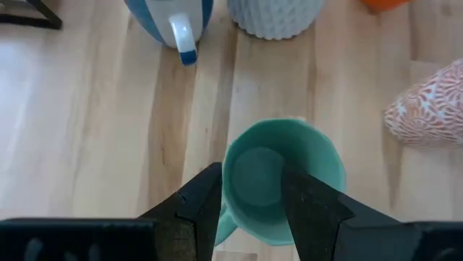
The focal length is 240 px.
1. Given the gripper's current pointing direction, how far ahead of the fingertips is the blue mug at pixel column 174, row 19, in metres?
0.115 m.
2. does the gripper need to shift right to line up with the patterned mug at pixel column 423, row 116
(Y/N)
Y.
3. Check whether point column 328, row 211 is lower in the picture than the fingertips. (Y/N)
Y.
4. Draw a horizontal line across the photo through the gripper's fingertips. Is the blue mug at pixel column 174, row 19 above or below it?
Above.
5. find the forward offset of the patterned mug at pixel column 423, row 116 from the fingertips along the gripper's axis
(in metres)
0.114 m.
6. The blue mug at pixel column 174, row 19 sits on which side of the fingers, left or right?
Left.
